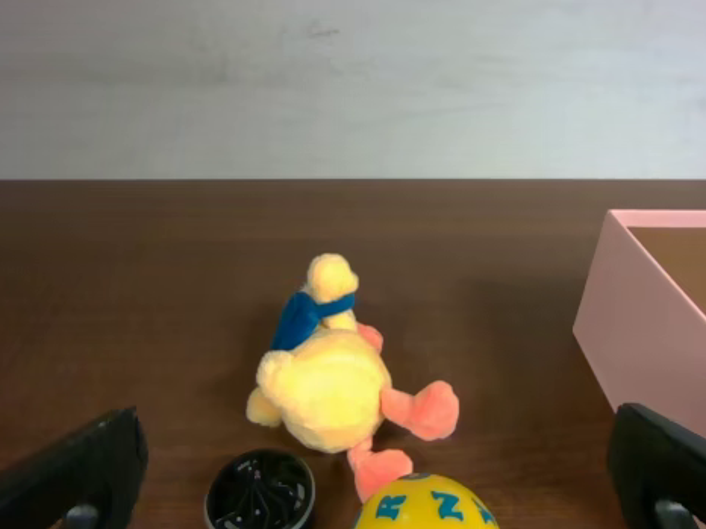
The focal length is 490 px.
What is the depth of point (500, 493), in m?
0.261
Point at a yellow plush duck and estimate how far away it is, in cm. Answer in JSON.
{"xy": [326, 382], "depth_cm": 25.7}
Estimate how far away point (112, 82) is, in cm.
55.0
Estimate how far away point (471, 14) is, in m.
0.527
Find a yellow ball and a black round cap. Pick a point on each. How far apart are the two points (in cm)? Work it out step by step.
Yellow ball: at (424, 505), depth ≈ 18.8 cm
Black round cap: at (259, 493), depth ≈ 23.1 cm
Difference in the image plane ≈ 7.6 cm
Depth difference = 23.1 - 18.8 = 4.3 cm
Distance = sqrt(difference in the image plane^2 + depth difference^2) = sqrt(7.6^2 + 4.3^2) = 8.7 cm
